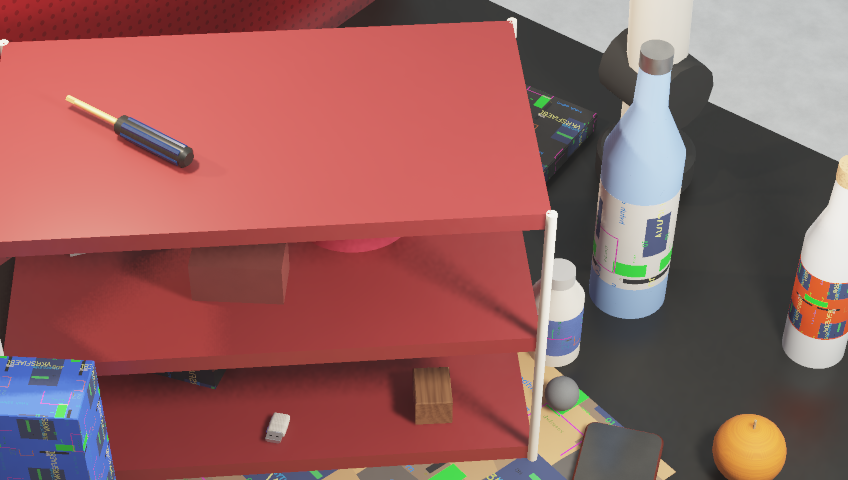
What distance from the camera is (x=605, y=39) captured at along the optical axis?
3.579 metres

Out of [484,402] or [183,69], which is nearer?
[183,69]

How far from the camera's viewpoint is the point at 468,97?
4.753 ft

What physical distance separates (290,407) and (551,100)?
0.520 metres

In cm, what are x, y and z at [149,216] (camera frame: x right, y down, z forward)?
(-21.5, -1.8, 133.7)

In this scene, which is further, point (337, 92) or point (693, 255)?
point (693, 255)

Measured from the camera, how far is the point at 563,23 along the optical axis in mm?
3619

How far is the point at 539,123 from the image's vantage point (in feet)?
6.115

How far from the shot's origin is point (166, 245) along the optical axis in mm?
1332

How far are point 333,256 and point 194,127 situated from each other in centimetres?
18.1

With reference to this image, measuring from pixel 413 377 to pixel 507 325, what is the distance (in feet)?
0.475

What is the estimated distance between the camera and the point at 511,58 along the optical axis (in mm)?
1489

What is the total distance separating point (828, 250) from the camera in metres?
1.536

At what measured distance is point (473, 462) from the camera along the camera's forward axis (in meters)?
1.544

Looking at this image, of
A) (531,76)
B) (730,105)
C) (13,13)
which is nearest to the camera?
(13,13)

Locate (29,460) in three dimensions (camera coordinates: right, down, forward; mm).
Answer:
(-319, 178, 1380)

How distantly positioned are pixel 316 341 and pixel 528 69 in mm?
640
